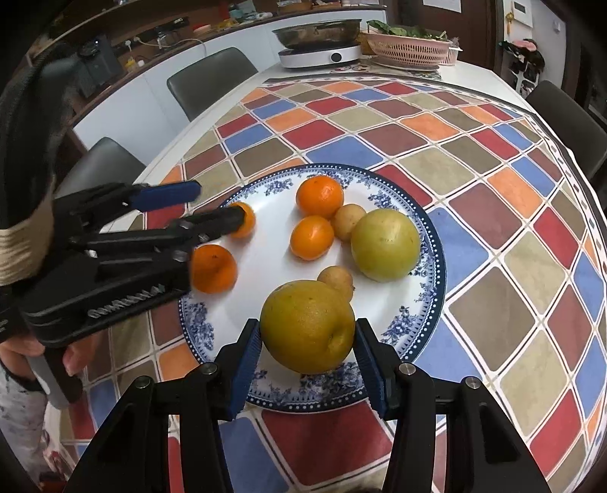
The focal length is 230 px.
Operator: Which object lies further away from the lens, the blue-and-white plate or the yellow-green pear-like fruit?
Robot: The blue-and-white plate lies farther out.
Operator: Across, is the yellow-green pear-like fruit bigger than 3cm? Reply YES or NO.
Robot: YES.
Operator: distance between the blue-and-white plate at (429, 243) and the yellow-green pear-like fruit at (308, 325)?
Robot: ~11.5cm
